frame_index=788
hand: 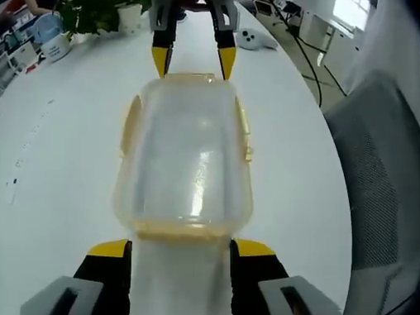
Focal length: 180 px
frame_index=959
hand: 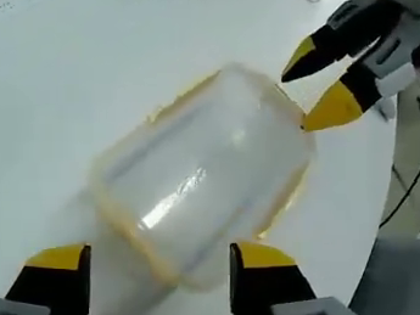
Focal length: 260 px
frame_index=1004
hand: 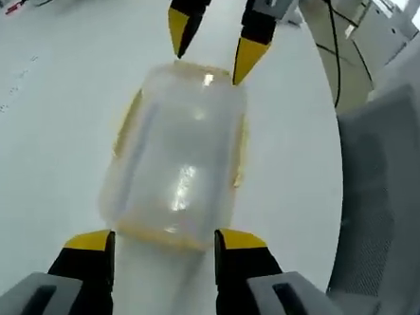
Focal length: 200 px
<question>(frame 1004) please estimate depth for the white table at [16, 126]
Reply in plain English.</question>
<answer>The white table at [16, 126] lies at roughly 209 millimetres from the camera.</answer>
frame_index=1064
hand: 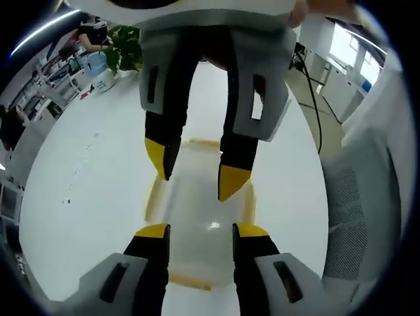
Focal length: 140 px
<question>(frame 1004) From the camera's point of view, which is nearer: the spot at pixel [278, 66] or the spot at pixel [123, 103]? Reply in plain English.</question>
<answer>Out of the spot at pixel [278, 66] and the spot at pixel [123, 103], closest to the camera is the spot at pixel [123, 103].</answer>
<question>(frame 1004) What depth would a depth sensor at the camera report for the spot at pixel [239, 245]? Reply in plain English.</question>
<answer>The spot at pixel [239, 245] sits 92 millimetres from the camera.</answer>
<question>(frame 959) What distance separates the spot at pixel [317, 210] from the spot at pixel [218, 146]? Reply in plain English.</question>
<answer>The straight-line distance between the spot at pixel [317, 210] and the spot at pixel [218, 146] is 142 millimetres.</answer>
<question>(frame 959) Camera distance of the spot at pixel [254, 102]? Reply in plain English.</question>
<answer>The camera is separated from the spot at pixel [254, 102] by 308 millimetres.</answer>
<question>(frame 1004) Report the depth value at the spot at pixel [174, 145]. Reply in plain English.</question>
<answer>The camera sees the spot at pixel [174, 145] at a depth of 245 millimetres.</answer>
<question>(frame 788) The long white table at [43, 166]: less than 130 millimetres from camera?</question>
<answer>No.</answer>
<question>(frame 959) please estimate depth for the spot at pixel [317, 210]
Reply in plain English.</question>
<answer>In camera coordinates, the spot at pixel [317, 210] has a depth of 283 millimetres.</answer>
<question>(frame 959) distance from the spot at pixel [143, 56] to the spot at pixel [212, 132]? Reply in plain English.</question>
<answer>Measured in 3D, the distance from the spot at pixel [143, 56] to the spot at pixel [212, 132] is 118 millimetres.</answer>
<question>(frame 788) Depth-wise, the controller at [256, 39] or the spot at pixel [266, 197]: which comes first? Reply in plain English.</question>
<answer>Of the controller at [256, 39] and the spot at pixel [266, 197], nearest the camera position is the spot at pixel [266, 197].</answer>
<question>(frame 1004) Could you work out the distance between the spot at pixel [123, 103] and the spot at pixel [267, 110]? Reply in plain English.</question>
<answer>The distance of the spot at pixel [123, 103] from the spot at pixel [267, 110] is about 209 millimetres.</answer>
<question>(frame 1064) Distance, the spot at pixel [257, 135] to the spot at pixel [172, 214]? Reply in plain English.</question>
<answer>The real-world distance between the spot at pixel [257, 135] and the spot at pixel [172, 214] is approximately 187 millimetres.</answer>
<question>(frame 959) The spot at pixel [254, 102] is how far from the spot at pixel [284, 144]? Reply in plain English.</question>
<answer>Straight-line distance, the spot at pixel [284, 144] to the spot at pixel [254, 102]: 62 millimetres.</answer>
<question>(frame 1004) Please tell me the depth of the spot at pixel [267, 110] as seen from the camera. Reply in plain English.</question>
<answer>The estimated depth of the spot at pixel [267, 110] from the camera is 286 millimetres.</answer>
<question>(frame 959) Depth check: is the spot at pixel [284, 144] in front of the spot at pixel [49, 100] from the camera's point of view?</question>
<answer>No.</answer>
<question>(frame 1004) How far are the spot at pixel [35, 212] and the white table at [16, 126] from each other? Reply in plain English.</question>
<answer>The vector from the spot at pixel [35, 212] to the white table at [16, 126] has a length of 153 millimetres.</answer>
